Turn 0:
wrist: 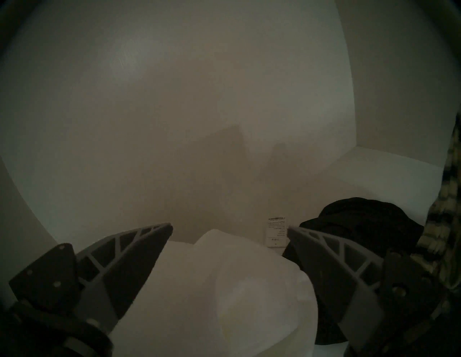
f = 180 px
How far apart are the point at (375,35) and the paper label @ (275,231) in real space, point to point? ~65.1 centimetres
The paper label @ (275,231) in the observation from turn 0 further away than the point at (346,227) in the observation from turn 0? yes
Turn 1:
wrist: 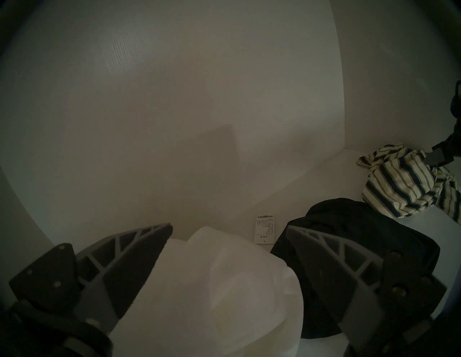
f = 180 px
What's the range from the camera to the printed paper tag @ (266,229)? It's 45.5 centimetres away.
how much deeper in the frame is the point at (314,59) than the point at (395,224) By about 16.4 centimetres.
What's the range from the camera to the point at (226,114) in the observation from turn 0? 39.1 centimetres.
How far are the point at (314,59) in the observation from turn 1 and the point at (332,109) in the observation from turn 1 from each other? roughly 18.9 centimetres
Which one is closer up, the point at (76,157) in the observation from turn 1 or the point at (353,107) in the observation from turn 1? The point at (76,157) in the observation from turn 1.
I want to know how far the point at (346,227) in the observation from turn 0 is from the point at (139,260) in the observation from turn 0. Around 37.0 centimetres, point to point.
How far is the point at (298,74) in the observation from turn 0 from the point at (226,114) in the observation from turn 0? About 24.1 centimetres, straight-line.
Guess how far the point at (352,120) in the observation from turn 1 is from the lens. 60.6 centimetres, roughly.
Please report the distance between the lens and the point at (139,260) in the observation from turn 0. Roughly 7.7 centimetres.
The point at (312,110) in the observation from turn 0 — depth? Close to 49.9 centimetres.
